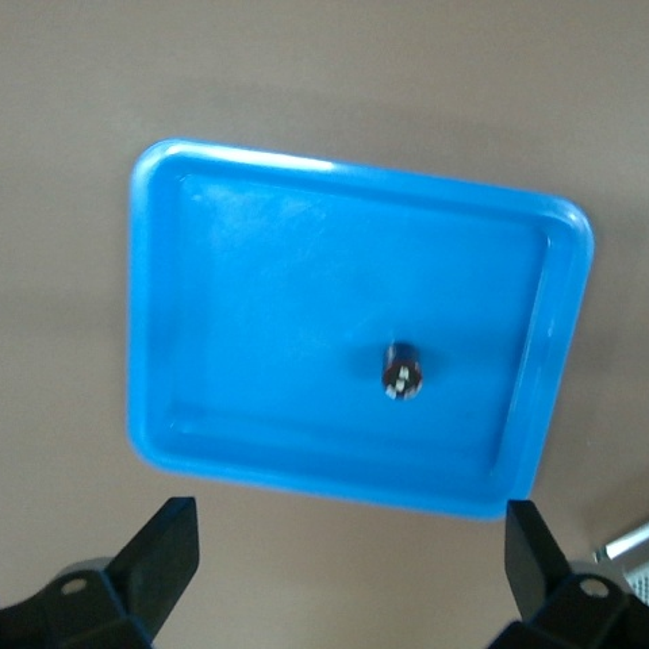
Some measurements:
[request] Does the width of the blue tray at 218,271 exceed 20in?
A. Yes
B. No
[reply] B
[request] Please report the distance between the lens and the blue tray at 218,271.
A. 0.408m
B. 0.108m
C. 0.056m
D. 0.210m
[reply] A
